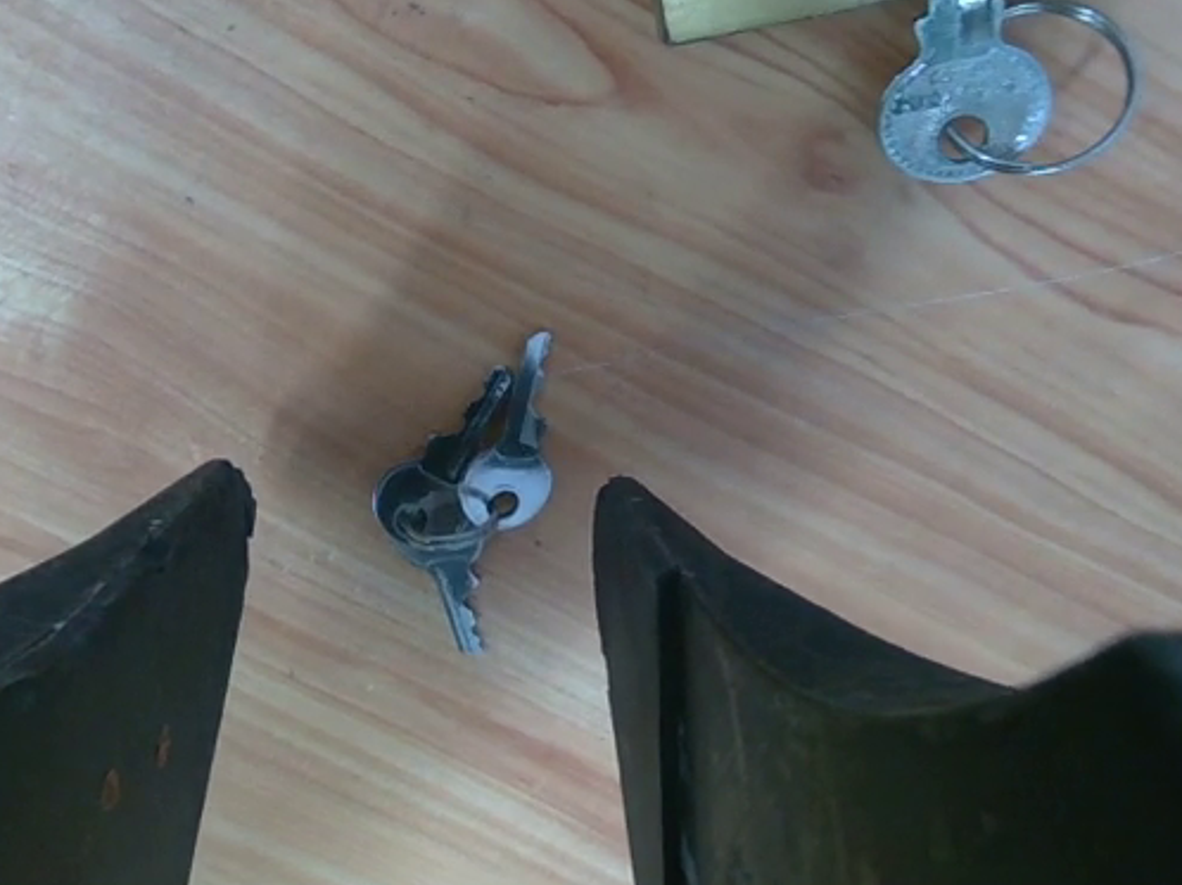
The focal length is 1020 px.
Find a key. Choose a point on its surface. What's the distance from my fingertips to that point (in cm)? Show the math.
Where the fingertips would meet: pixel (416, 488), depth ≈ 14.9 cm
Key: pixel (974, 74), depth ≈ 12.3 cm
Forward = object depth - fingertip depth = 12.3 - 14.9 = -2.6 cm
Right of the fingertips ≈ 6.9 cm
Down from the fingertips ≈ -5.3 cm
Total distance = √(forward² + right² + down²) = √((-2.6)² + 6.9² + (-5.3)²) = 9.1 cm
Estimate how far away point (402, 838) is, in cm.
19.5
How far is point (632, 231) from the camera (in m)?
0.143
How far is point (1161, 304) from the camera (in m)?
0.145
